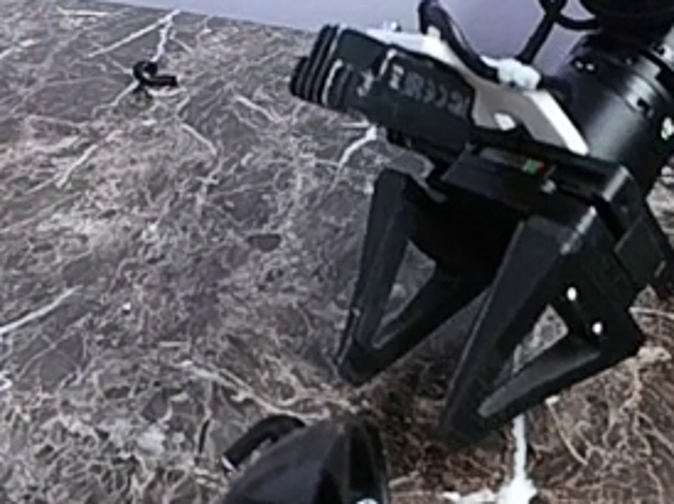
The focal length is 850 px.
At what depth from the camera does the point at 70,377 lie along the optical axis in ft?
1.041

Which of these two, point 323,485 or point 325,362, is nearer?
point 323,485

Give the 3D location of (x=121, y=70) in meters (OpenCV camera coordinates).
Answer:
(-0.148, -0.123, 0.557)

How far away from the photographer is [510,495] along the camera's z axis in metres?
0.286

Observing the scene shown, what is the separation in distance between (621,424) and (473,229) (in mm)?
99

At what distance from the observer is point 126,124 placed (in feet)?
1.617

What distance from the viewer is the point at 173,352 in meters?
0.334

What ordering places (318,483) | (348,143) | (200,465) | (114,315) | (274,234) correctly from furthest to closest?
(348,143) > (274,234) > (114,315) > (200,465) > (318,483)

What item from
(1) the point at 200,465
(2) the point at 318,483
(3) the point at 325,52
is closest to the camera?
(2) the point at 318,483

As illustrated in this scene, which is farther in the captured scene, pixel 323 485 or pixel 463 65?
pixel 463 65

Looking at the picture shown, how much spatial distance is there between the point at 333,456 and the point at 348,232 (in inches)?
13.39

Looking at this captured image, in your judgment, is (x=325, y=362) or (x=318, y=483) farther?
(x=325, y=362)

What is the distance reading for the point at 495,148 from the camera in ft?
0.930

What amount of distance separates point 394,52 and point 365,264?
100 mm

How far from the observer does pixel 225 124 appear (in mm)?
501

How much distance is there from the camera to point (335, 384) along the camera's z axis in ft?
1.077

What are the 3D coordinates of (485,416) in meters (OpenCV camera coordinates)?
(0.049, 0.055, 0.273)

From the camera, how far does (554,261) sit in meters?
0.249

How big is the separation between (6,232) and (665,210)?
362mm

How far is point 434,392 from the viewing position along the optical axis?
32.9 centimetres

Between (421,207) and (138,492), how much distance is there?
14.4 centimetres

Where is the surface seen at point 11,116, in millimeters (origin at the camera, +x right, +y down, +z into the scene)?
(-201, -83, 490)

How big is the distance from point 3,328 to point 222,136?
0.193 metres
